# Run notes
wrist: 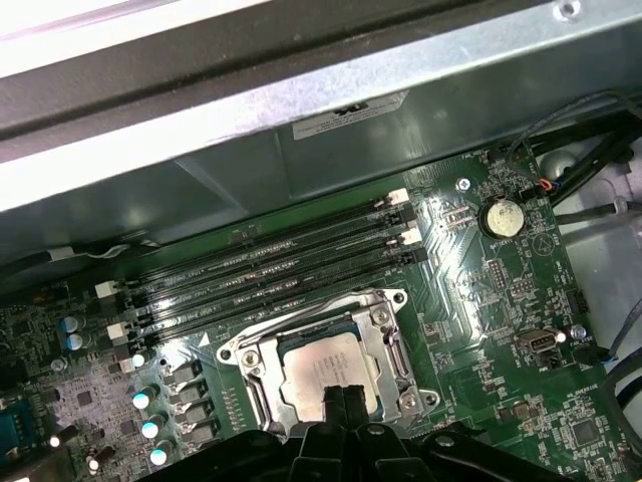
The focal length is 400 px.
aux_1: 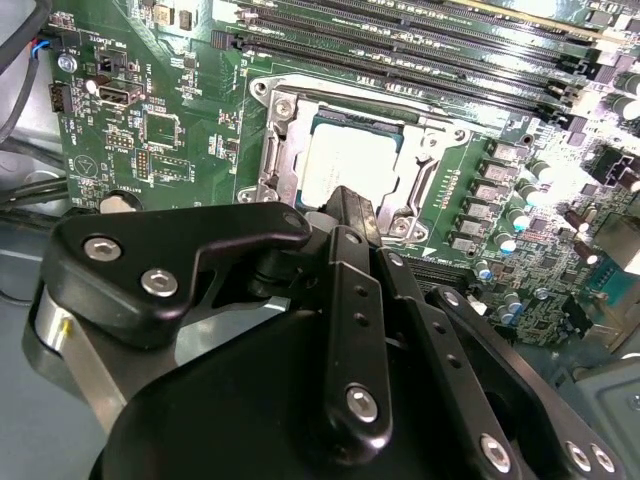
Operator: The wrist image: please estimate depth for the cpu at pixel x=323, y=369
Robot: 20.1 cm
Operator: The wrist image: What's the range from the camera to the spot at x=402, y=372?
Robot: 20.3 cm
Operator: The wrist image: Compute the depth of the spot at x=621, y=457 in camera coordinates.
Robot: 21.3 cm
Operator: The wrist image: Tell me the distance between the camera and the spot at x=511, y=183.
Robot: 21.7 cm
